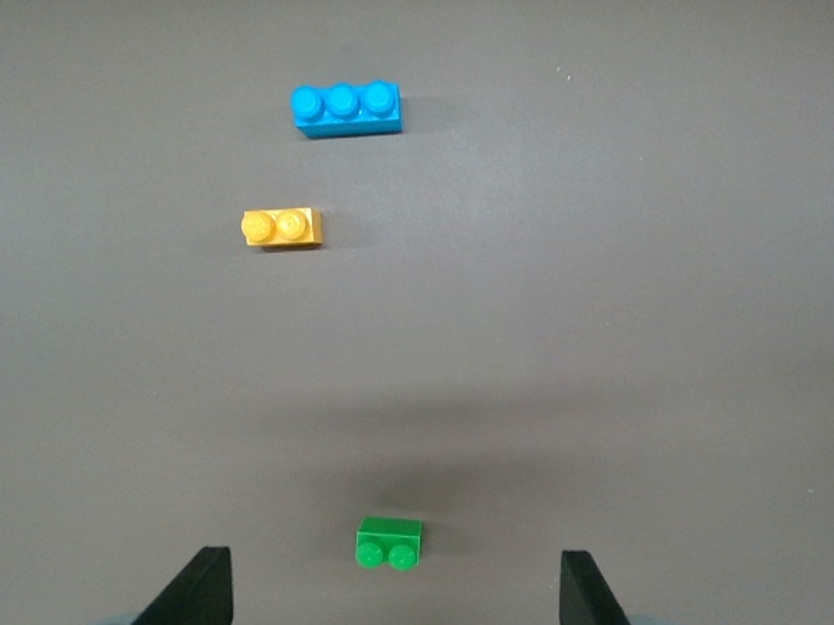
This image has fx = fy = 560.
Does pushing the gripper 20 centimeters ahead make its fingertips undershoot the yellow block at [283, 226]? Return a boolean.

true

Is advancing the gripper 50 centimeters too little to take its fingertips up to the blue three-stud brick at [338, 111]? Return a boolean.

false

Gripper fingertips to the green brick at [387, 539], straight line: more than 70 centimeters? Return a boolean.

false

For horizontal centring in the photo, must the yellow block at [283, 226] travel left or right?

right

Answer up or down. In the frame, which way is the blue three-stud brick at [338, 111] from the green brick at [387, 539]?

up

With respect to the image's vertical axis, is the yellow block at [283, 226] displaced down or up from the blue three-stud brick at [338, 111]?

down

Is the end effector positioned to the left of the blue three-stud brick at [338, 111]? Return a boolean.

false

